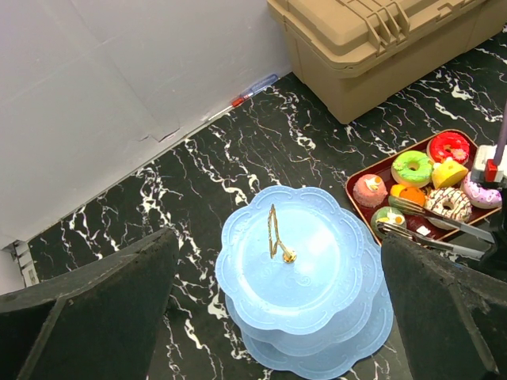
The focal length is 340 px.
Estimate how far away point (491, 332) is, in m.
0.071
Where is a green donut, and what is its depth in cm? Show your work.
Pixel: (412, 166)
Opposite edges: (392, 166), (432, 170)
Size in pixels = sqrt((432 - 392)^2 + (170 - 166)^2) = 40 px
Actual size: about 6.4 cm
Distance from the camera = focal length * actual size / size in pixels = 340 * 6.4 / 40 = 54.4 cm
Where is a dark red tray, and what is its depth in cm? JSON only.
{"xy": [379, 169], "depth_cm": 61.9}
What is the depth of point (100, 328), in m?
0.087
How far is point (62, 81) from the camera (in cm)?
55.0
